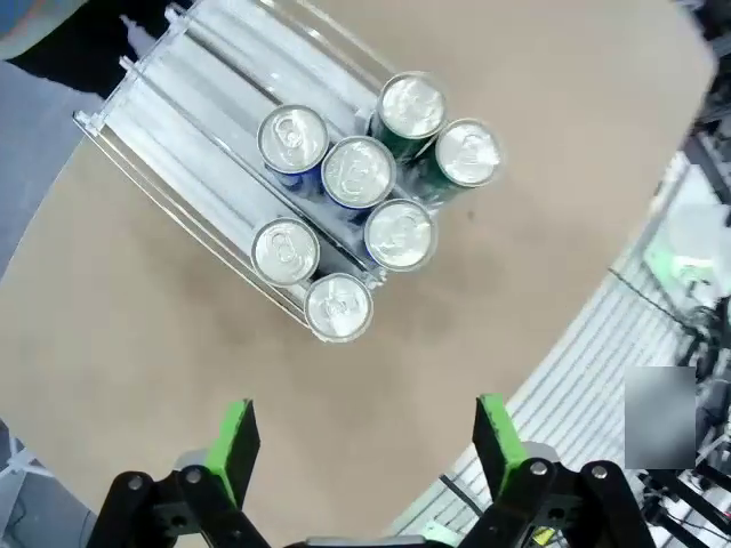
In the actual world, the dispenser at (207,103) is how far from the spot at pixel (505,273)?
38.1 centimeters

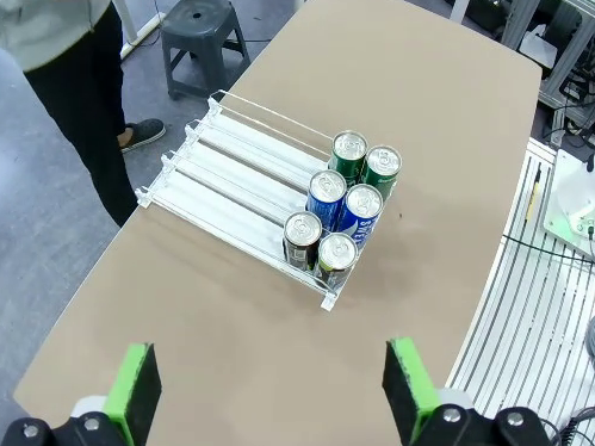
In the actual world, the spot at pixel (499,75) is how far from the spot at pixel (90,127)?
107.4 centimeters

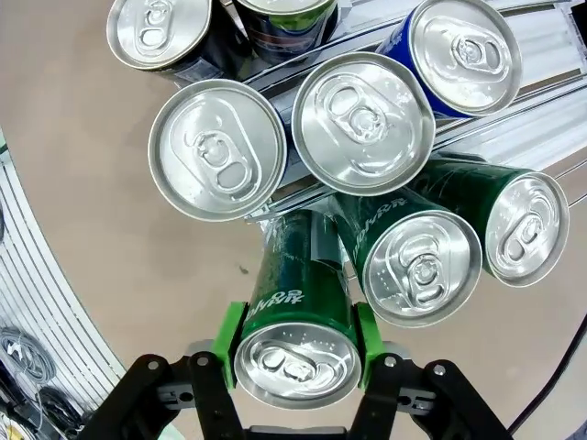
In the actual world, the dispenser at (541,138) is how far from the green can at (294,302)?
27.6 centimeters

